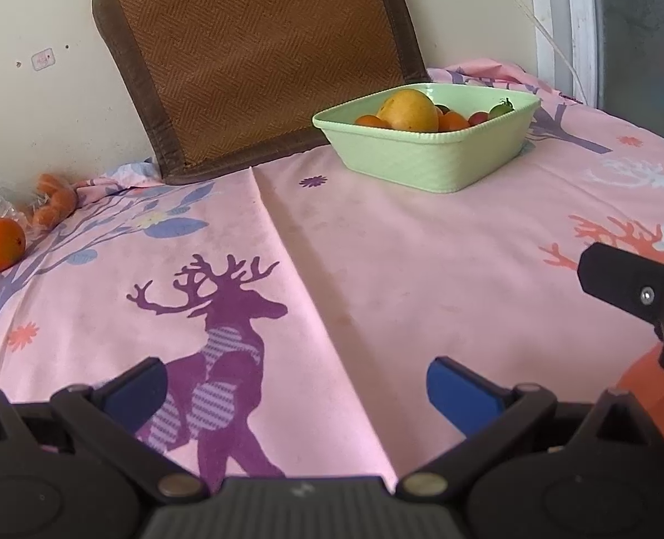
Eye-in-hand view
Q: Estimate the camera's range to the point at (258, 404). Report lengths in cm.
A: 18.3
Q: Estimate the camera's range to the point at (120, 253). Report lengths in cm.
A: 33.2
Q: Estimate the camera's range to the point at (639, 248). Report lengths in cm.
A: 22.0
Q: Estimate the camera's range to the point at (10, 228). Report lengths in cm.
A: 36.1
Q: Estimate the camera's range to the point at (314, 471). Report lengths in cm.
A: 15.3
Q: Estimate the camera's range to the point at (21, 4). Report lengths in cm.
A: 34.5
